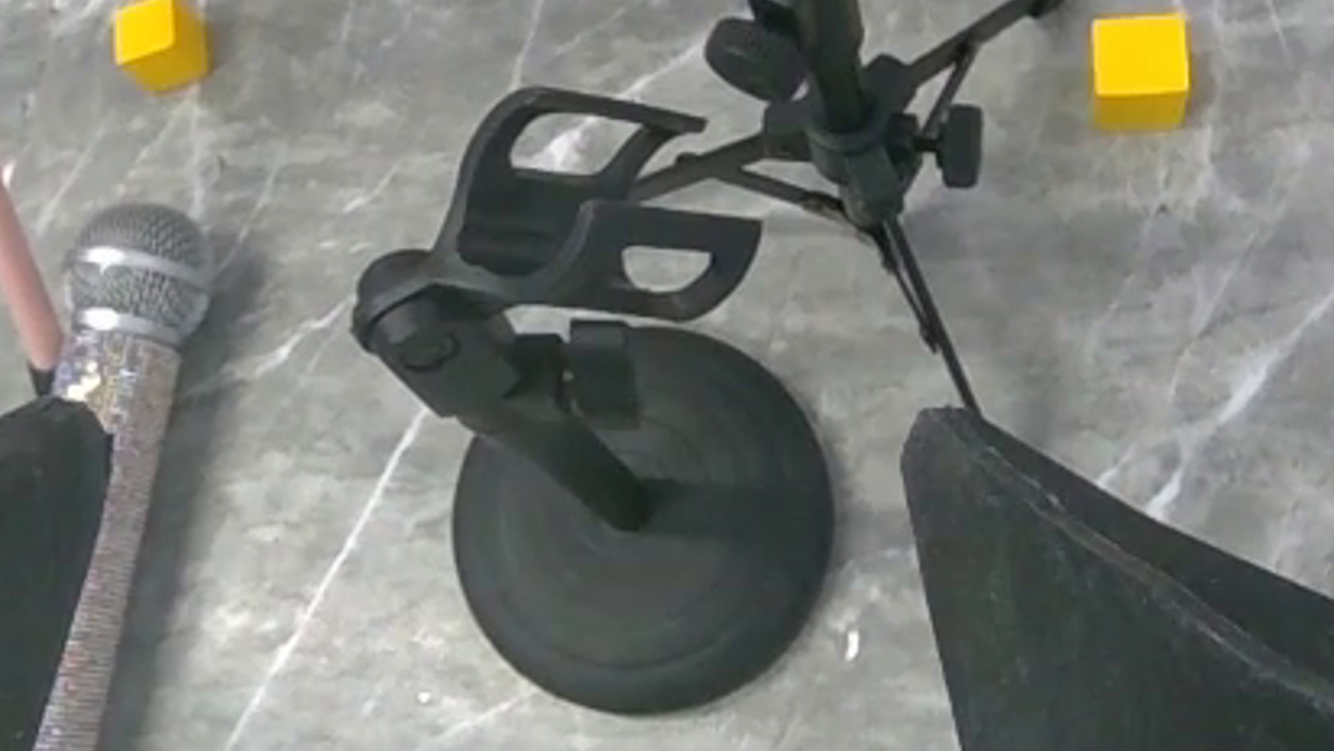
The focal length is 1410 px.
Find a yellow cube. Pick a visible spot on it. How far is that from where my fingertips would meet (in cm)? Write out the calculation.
Where the fingertips would meet: at (495, 423), depth ≈ 14.9 cm
Yellow cube: at (1138, 43), depth ≈ 40.7 cm
Ahead = object depth - fingertip depth = 40.7 - 14.9 = 25.8 cm
Right of the fingertips ≈ 17.7 cm
Down from the fingertips ≈ -7.8 cm
Distance = √(ahead² + right² + down²) = √(25.8² + 17.7² + (-7.8)²) = 32.2 cm
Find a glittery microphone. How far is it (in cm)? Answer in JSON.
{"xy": [137, 270], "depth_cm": 46.3}
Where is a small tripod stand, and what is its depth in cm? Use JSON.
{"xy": [642, 529], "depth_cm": 40.7}
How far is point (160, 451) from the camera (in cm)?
46.9
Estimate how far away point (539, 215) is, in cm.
26.5
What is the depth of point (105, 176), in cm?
54.1
